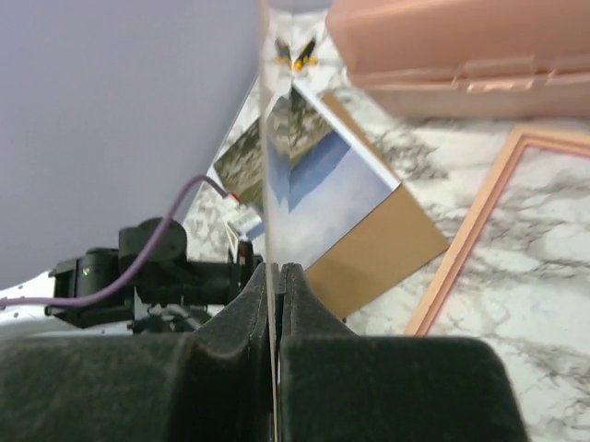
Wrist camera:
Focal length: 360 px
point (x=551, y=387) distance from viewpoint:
15.0 inches
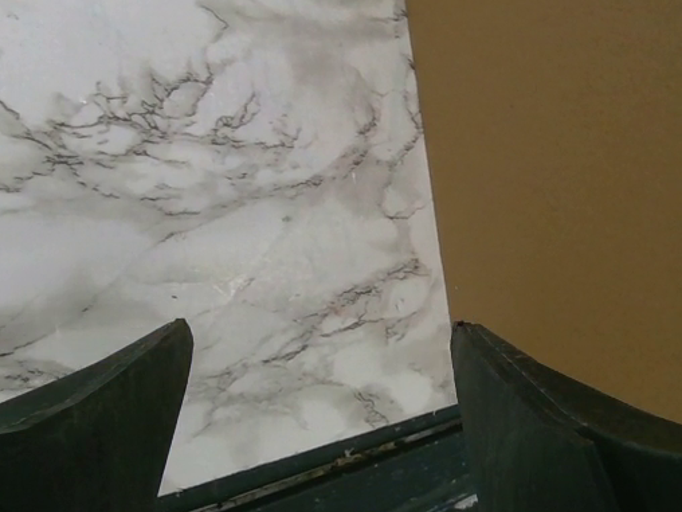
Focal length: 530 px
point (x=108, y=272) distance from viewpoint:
10.1 inches
